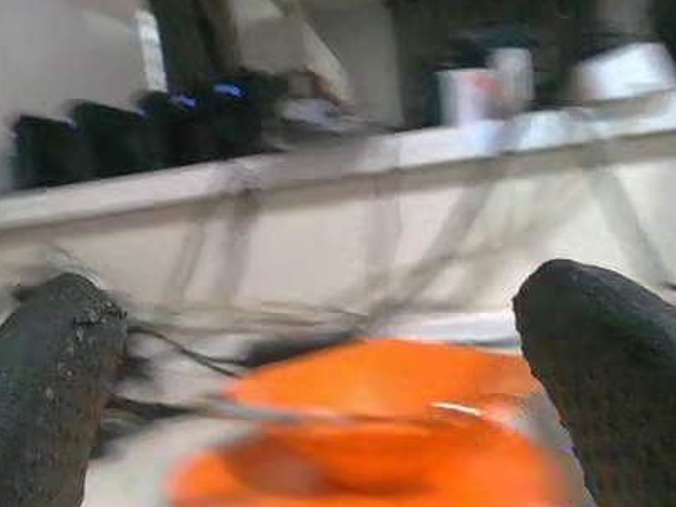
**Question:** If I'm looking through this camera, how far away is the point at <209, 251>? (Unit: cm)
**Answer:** 80.6 cm.

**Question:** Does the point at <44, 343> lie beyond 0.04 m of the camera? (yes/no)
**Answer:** Yes.

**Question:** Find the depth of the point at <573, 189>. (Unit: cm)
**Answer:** 74.1 cm.

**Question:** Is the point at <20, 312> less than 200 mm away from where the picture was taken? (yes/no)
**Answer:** Yes.

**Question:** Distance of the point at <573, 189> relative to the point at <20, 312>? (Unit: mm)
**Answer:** 721 mm.

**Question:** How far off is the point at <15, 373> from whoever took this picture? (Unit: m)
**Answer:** 0.069 m.

